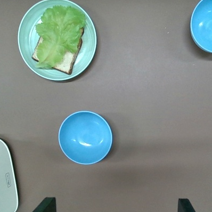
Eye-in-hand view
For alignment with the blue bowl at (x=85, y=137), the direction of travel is left.
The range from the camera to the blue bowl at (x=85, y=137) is 55.0 centimetres.
